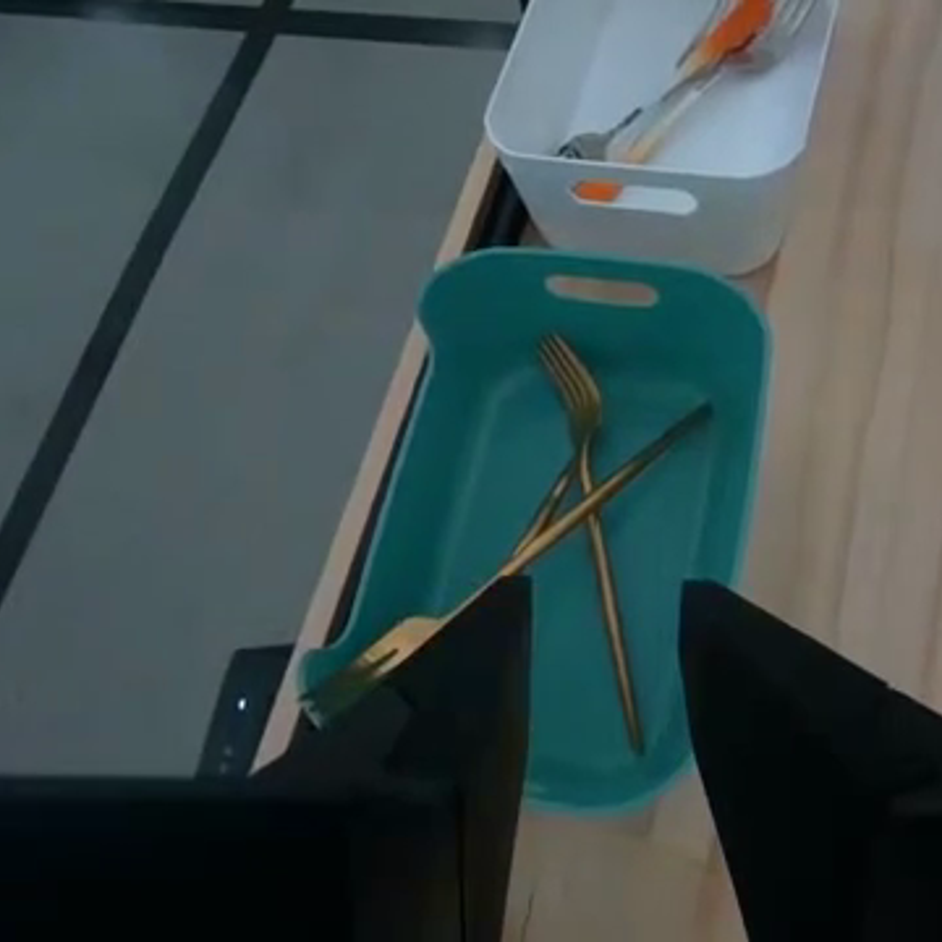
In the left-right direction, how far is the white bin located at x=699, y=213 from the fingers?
Roughly 5.5 cm right for the white bin located at x=699, y=213.
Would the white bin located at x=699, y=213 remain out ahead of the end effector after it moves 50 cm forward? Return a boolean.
false
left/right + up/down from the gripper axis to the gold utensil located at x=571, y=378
The in-plane displacement from the gripper axis to the gold utensil located at x=571, y=378 amounts to 0.1 cm right and 3.6 cm down.
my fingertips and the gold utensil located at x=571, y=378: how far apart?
The fingertips are 29.5 cm from the gold utensil located at x=571, y=378.
